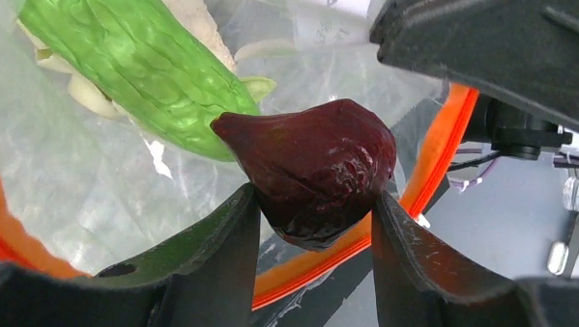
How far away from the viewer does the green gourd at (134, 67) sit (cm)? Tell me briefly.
16.5 cm.

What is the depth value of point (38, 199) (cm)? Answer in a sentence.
Its depth is about 29.2 cm.

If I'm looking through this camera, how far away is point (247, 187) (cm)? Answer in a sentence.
It's about 13.6 cm away.

